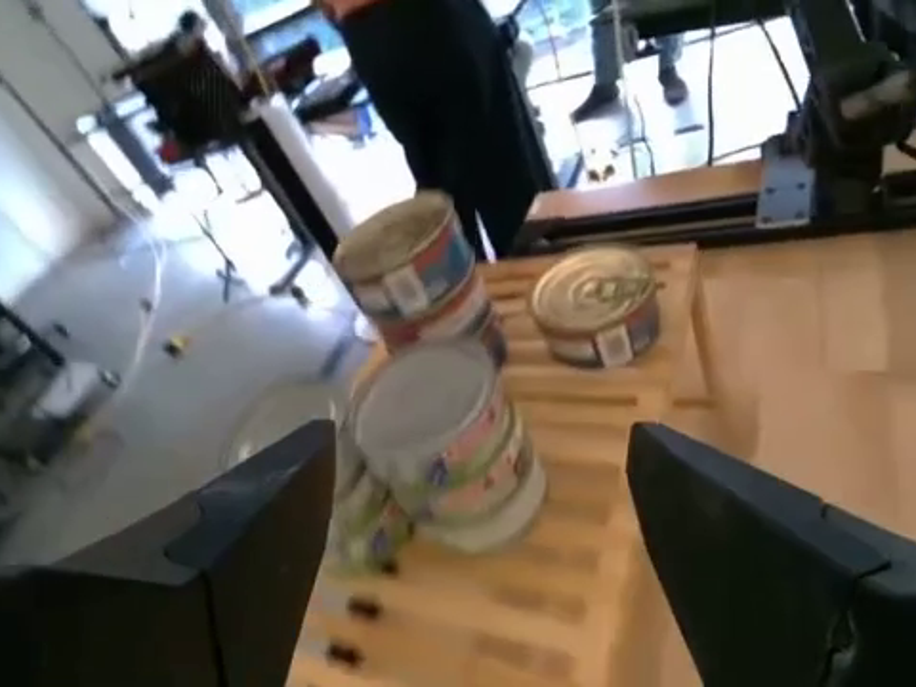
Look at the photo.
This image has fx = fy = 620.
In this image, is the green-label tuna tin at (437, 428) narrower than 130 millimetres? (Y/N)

Y

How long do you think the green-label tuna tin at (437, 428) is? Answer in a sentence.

It's 119 millimetres long.

